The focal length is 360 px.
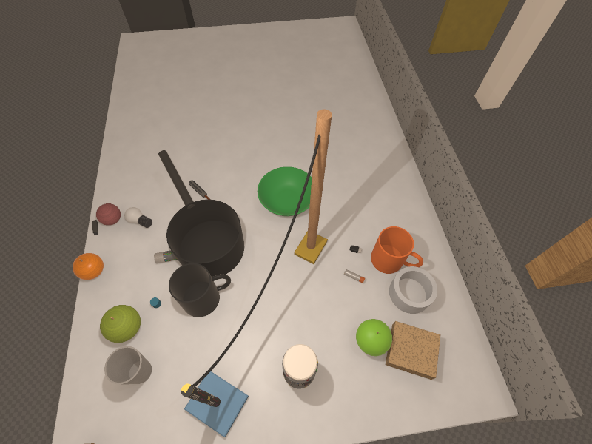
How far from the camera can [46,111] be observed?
7.724ft

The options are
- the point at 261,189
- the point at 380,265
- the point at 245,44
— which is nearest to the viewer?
the point at 380,265

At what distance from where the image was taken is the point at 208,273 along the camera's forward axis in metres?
0.760

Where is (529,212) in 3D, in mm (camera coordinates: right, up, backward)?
(1297, 56, -1988)

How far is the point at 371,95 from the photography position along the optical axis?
1.203 m

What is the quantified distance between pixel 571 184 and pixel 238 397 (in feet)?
7.456

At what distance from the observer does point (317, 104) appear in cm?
117.9

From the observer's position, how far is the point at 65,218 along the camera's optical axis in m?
1.938

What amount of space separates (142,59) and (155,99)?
0.742 ft

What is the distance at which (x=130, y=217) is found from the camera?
0.911 metres

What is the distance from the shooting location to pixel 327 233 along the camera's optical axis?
36.72 inches

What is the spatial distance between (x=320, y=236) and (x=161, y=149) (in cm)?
55.7

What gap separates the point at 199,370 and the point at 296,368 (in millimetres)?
240

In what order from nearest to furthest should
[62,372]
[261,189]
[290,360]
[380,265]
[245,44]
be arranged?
[290,360] < [380,265] < [261,189] < [245,44] < [62,372]

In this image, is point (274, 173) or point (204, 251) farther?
point (274, 173)

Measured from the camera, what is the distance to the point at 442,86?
2518mm

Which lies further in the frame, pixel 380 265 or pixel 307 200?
pixel 307 200

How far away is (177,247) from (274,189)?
0.297m

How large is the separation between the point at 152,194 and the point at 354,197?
0.562m

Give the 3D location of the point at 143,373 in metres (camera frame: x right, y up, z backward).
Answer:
(-0.301, -0.300, -0.709)

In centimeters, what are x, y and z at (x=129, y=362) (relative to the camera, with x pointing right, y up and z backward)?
(-34.8, -29.5, -74.9)

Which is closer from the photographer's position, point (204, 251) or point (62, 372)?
point (204, 251)

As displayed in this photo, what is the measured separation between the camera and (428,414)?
2.370ft
